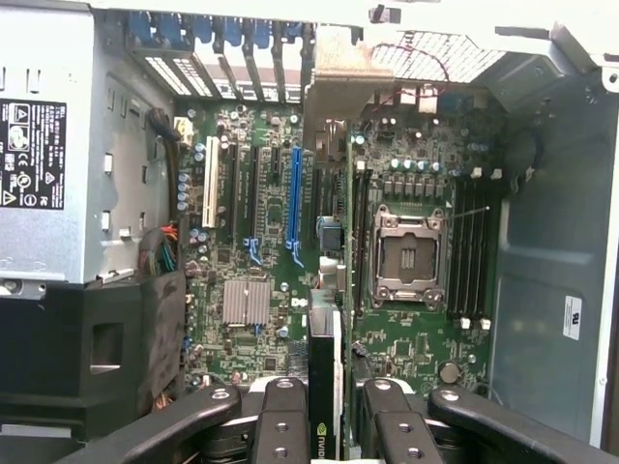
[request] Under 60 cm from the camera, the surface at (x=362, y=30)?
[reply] yes
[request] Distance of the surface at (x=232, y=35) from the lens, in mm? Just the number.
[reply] 252
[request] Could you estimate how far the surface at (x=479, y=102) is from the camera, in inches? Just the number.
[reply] 14.1
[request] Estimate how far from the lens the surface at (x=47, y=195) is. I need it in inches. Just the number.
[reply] 8.9
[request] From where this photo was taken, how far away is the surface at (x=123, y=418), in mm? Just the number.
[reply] 258
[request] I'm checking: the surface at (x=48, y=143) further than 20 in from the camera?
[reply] no
